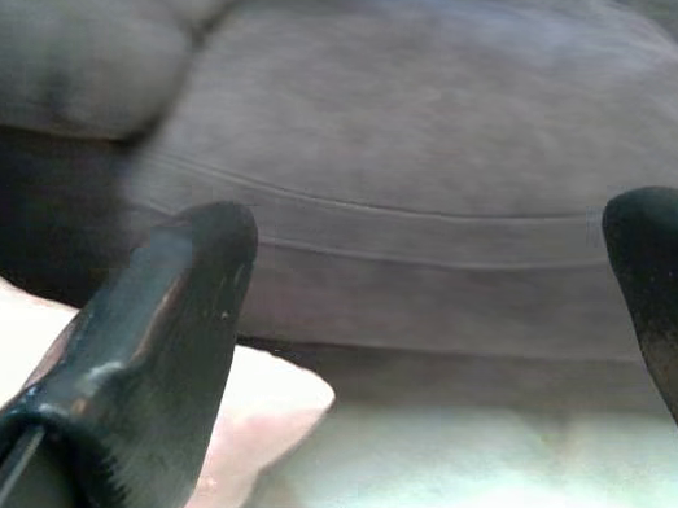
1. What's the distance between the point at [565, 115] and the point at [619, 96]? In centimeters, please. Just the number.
5.8
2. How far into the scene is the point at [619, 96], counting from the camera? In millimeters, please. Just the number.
410
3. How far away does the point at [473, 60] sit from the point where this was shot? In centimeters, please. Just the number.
41.9
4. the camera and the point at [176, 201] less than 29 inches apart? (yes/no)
yes
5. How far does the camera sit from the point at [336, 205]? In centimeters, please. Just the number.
37.4
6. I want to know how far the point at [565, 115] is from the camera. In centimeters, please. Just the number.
39.3
